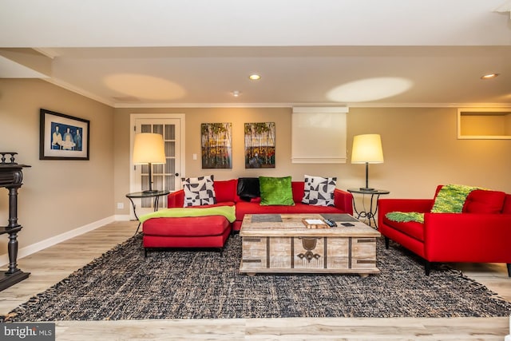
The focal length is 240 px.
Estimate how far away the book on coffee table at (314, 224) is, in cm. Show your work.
Endpoints: (303, 223), (327, 223)
Actual size: about 22.9 cm
Size in pixels = 327 - 303 = 24 px
Distance from the camera = focal length * actual size / size in pixels = 240 * 22.9 / 24 = 229.0 cm
